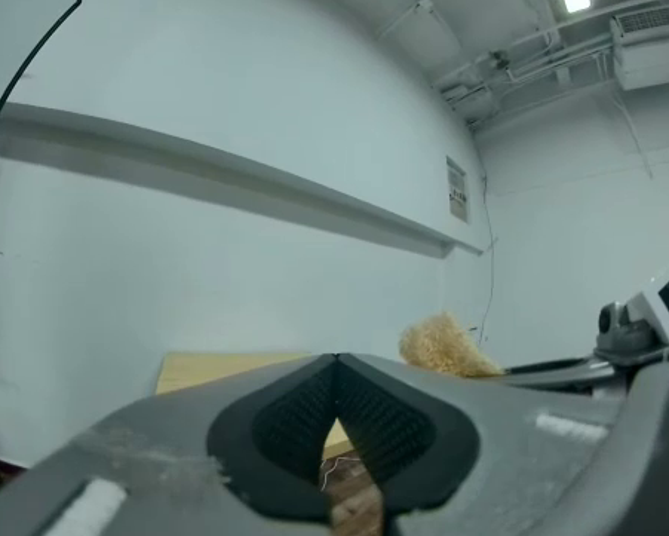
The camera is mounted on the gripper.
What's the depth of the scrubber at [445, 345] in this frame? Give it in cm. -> 15.4 cm
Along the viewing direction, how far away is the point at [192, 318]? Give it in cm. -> 74.2 cm
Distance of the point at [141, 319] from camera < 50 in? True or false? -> true
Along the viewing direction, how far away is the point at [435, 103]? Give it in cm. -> 157.2 cm
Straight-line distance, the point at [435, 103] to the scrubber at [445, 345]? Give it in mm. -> 2223 mm
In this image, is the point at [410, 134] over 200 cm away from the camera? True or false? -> false
